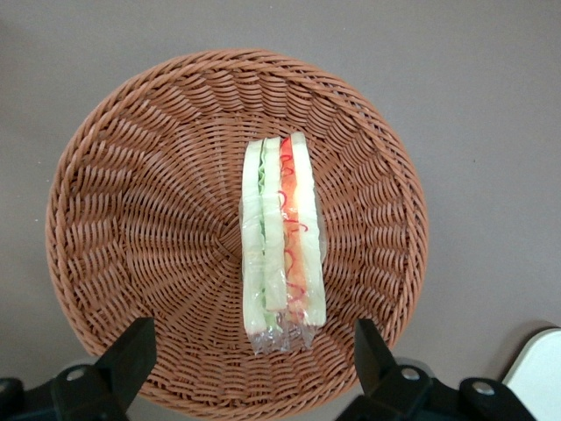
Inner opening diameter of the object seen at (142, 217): 11 inches
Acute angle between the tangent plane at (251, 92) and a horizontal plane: 60°
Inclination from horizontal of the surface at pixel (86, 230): 58°
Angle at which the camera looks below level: 83°
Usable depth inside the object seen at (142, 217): 2 inches
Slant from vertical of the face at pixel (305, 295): 60°
